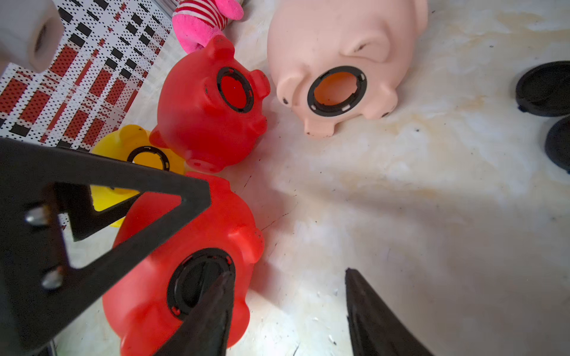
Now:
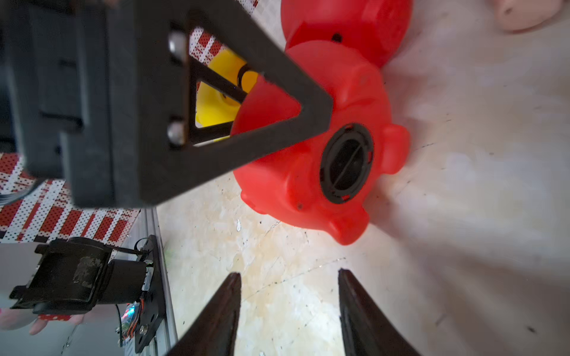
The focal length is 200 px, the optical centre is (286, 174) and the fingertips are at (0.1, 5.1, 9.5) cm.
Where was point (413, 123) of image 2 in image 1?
[277, 194]
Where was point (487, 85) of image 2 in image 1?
[313, 171]
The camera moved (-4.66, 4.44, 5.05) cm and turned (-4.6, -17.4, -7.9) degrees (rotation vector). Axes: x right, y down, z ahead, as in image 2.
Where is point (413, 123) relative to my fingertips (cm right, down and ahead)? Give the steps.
Match in image 1: (277, 194)
Lens distortion: small
With the camera's turn undone = (277, 194) rotated by (4.6, 17.4, 7.9) degrees = (337, 181)
Disparity in x = 337 - 413 = -76 px
Pixels from centre = 337 - 286 = 51 px
Depth = (focal length × move right - pixels from centre × move ahead) / disparity = (200 × (-4.66) - 51 × 5.05) / (-76) = (-932 - 257.55) / (-76) = -1189.55 / (-76) = 15.7 cm
Right of the camera ≈ 10.0 cm
Down from the camera ≈ -3.8 cm
Offset = (right, down, depth) - fingertips = (10.0, -3.8, 15.7) - (0.1, 5.1, 9.5) = (9.9, -8.9, 6.2) cm
Between the fingers? no
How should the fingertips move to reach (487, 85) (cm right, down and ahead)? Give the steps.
Match in image 1: (313, 171)
Lens distortion: small
With the camera's turn undone = (313, 171) rotated by (4.6, 17.4, 7.9) degrees = (381, 162)
Disparity in x = 381 - 487 = -106 px
Pixels from centre = 381 - 286 = 95 px
Depth = (focal length × move right - pixels from centre × move ahead) / disparity = (200 × (-4.66) - 95 × 5.05) / (-106) = (-932 - 479.75) / (-106) = -1411.75 / (-106) = 13.3 cm
Right of the camera ≈ 13.5 cm
Down from the camera ≈ -5.6 cm
Offset = (right, down, depth) - fingertips = (13.5, -5.6, 13.3) - (0.1, 5.1, 9.5) = (13.4, -10.7, 3.8) cm
Between the fingers? no
